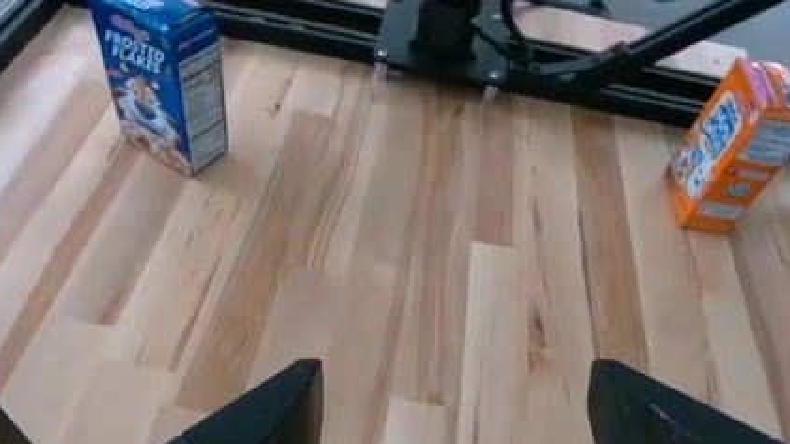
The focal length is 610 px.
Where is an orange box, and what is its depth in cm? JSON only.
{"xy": [757, 119], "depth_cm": 43.2}
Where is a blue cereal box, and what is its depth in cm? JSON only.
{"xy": [160, 40], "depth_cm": 38.4}
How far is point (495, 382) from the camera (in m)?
0.401
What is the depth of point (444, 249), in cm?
46.4
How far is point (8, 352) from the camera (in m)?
0.363
